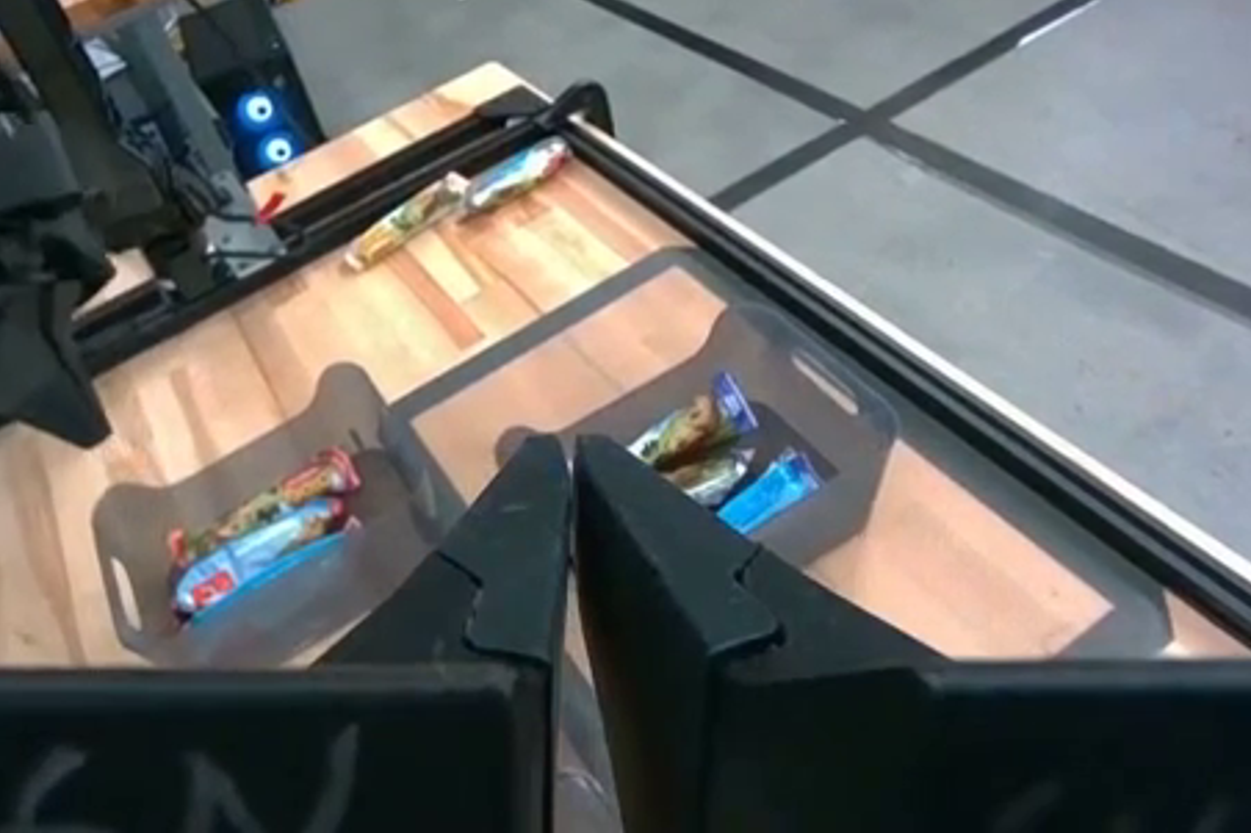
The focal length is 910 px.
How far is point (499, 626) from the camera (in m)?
0.06
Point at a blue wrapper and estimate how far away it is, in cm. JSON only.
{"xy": [303, 532], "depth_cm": 58.3}
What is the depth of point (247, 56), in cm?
209.1
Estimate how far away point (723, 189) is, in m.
2.13
